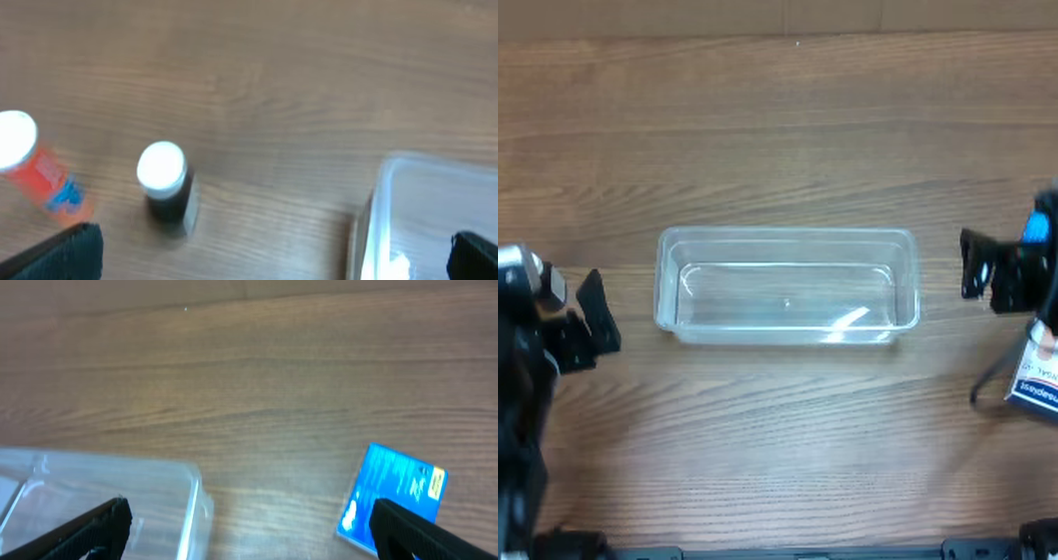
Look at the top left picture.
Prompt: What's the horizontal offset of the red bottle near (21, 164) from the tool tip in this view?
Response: 15.3 cm left.

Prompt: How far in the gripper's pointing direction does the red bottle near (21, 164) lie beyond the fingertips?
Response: Around 11.2 cm.

